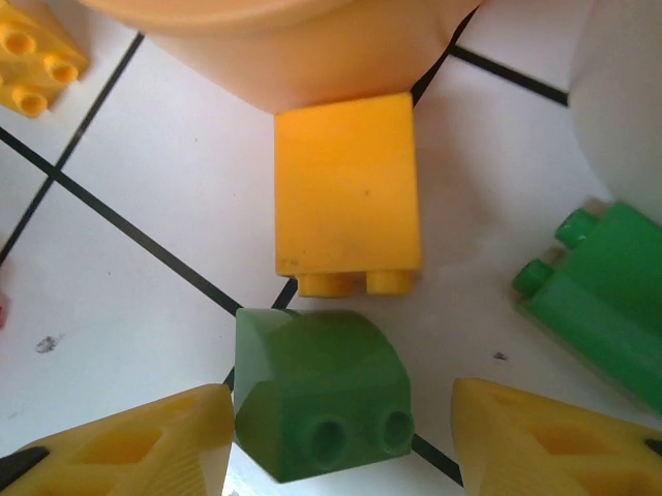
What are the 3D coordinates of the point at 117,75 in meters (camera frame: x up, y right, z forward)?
(0.064, -0.077, 0.147)

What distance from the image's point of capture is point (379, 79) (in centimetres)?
9.7

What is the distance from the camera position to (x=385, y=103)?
89mm

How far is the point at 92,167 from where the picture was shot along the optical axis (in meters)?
0.144

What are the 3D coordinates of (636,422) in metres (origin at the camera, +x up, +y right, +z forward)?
(-0.041, 0.073, 0.097)

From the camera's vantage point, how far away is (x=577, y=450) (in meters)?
0.070

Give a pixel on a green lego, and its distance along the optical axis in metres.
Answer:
(320,398), 0.077 metres

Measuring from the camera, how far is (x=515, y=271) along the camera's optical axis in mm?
108

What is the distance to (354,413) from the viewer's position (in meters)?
0.079

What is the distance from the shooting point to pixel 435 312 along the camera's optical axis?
0.111 metres

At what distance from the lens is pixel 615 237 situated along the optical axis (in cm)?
8.9

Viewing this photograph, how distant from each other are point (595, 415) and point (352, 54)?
80 mm

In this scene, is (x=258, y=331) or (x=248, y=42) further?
(x=258, y=331)

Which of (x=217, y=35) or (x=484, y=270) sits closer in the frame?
(x=217, y=35)

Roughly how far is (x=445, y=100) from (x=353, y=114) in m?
0.042

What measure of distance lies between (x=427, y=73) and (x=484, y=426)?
9.7 cm

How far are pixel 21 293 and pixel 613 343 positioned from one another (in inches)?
7.10

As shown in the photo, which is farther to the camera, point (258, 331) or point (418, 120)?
point (418, 120)

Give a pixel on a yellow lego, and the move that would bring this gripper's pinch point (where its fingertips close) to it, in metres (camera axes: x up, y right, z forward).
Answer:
[347,185], offset (0.049, 0.001, -0.005)
